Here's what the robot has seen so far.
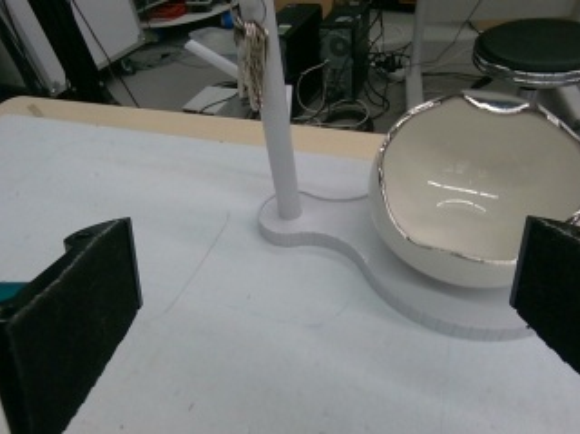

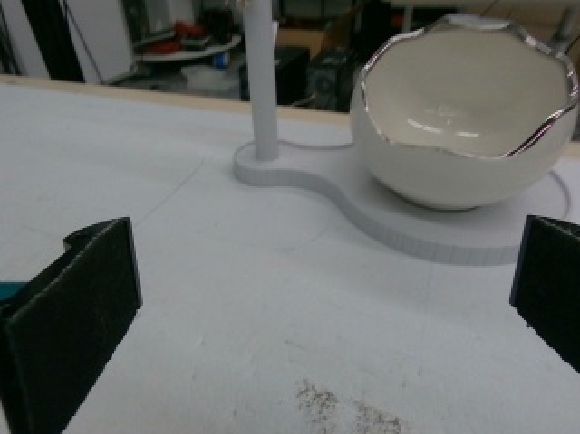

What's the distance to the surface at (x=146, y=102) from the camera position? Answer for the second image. 485 millimeters
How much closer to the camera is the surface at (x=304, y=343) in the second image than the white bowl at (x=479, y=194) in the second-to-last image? 105 millimeters
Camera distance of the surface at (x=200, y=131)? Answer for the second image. 412 millimeters
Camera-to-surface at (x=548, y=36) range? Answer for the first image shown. 983 millimeters
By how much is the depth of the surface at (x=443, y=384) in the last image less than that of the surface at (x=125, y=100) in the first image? 1897 millimeters
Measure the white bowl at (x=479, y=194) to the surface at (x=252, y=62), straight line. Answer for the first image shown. 200 millimeters
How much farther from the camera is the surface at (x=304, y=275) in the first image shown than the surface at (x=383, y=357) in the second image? 122 millimeters
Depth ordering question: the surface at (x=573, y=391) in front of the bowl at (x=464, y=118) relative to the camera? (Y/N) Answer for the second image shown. Y
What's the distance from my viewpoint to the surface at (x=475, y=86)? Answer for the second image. 292 millimeters
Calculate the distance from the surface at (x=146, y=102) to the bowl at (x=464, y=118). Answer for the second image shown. 368 millimeters
